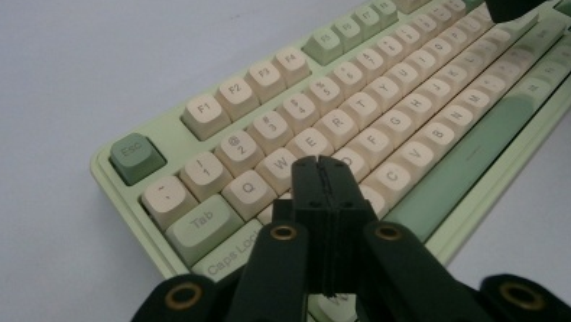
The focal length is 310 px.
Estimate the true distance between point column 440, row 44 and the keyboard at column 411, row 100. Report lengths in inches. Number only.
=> 2.2
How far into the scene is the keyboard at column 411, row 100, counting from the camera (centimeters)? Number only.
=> 16.2
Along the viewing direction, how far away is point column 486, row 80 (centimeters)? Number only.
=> 17.4
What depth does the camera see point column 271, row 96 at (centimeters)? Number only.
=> 16.1
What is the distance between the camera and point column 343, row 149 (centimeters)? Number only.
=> 14.4
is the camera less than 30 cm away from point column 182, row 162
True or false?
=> true
